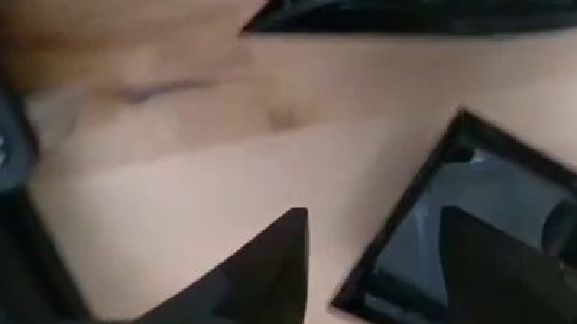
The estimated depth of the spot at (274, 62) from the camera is 11.3 centimetres.
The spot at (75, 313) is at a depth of 14.6 centimetres.
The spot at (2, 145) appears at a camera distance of 10.5 centimetres.
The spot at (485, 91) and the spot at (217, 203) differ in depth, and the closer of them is the spot at (485, 91).
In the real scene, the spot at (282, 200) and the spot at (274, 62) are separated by 3.8 centimetres, point to point.
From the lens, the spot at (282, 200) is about 12.8 centimetres away.
